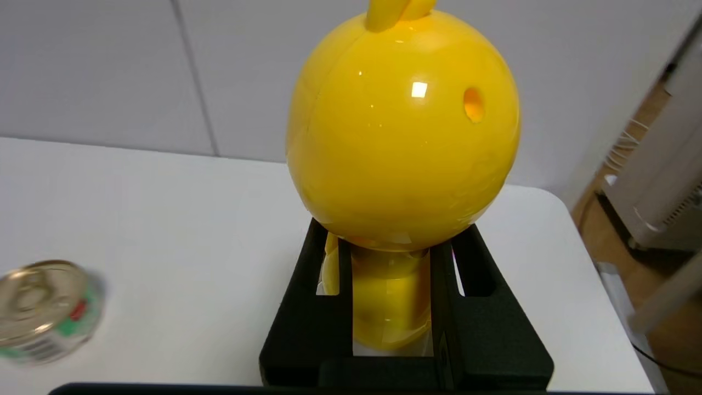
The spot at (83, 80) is 8.7 centimeters above the tabletop.
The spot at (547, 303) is 0.0 centimeters above the tabletop.
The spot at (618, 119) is 9.6 centimeters above the tabletop.
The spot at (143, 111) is 5.7 centimeters above the tabletop.
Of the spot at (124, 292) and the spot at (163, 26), the spot at (163, 26) is higher.
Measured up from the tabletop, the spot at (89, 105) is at 5.7 centimeters.
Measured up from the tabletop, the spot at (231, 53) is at 13.0 centimeters.
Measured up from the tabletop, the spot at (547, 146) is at 5.8 centimeters.
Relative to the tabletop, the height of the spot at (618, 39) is 17.1 centimeters.
